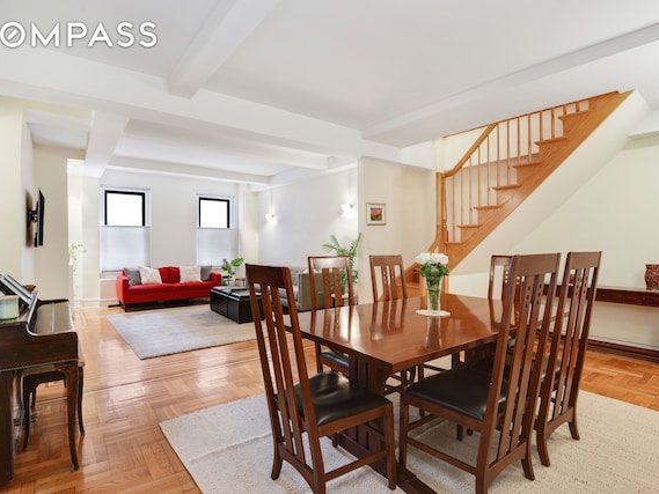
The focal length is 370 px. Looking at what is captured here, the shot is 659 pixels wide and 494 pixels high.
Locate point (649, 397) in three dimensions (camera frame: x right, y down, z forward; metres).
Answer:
(2.43, 1.15, 2.87)

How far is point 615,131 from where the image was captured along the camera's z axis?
12.2 ft

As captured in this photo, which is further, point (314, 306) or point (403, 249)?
point (403, 249)

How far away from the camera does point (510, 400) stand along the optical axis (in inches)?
61.5

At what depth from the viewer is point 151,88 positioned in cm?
299

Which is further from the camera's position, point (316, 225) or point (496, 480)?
point (316, 225)

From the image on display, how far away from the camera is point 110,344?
424 centimetres

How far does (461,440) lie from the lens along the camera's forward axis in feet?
7.14

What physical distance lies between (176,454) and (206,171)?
6.08 m

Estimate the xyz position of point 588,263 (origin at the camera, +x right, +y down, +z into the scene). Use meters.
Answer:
(1.30, 0.08, 1.89)

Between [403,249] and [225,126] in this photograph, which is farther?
[403,249]

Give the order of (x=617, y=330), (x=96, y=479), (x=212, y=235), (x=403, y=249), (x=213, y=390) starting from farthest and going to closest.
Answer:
(x=212, y=235), (x=403, y=249), (x=617, y=330), (x=213, y=390), (x=96, y=479)

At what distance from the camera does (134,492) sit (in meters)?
1.71

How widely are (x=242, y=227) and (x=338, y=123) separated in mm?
5023

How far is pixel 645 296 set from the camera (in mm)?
3662

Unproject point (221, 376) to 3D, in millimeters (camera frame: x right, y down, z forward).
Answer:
(-958, 1148, 3231)

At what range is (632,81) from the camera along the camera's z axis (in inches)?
119

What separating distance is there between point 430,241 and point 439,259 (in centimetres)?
350

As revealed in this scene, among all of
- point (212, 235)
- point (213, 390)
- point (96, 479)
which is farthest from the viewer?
point (212, 235)

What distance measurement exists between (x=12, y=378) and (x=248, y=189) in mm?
7250

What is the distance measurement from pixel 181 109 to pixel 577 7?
291 centimetres

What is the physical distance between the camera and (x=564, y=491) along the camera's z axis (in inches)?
68.6

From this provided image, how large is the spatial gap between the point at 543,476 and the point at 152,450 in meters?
2.08
